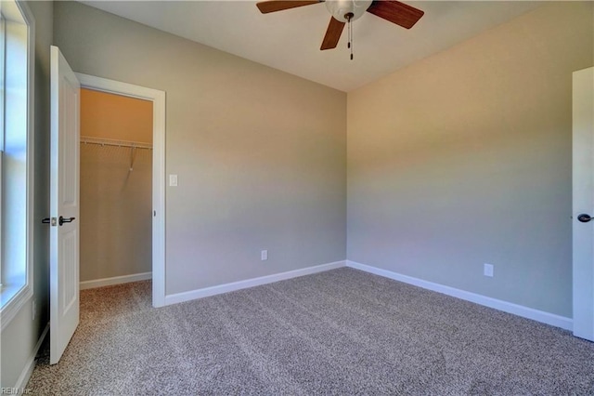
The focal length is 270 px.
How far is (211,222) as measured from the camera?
116 inches

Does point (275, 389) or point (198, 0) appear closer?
point (275, 389)

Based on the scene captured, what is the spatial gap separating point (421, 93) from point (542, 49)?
107 cm

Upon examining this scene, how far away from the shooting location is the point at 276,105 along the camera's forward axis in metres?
3.44

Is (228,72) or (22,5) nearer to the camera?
(22,5)

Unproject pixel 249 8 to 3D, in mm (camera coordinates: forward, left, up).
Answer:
(2309, 409, 1616)

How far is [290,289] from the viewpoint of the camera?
3.12 meters

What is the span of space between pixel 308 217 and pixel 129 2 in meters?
2.88

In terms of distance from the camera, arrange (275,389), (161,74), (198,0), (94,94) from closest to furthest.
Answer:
(275,389)
(198,0)
(161,74)
(94,94)

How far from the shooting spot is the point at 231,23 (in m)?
2.51

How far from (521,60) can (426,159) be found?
1.19 metres

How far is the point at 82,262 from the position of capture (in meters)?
3.09

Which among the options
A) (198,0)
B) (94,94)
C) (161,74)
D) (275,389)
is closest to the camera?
(275,389)

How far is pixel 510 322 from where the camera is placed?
7.65 ft

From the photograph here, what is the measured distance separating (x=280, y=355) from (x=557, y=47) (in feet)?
10.8

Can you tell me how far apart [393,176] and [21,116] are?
3478mm

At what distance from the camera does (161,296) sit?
8.64ft

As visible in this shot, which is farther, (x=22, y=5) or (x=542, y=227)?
(x=542, y=227)

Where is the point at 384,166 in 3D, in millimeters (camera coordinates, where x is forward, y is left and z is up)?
(3635, -1181, 419)

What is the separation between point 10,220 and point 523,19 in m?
4.15

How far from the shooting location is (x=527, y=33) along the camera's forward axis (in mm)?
2396

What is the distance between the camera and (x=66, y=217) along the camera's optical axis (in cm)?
192

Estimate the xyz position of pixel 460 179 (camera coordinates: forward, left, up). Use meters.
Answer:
(2.87, -1.74, 0.19)
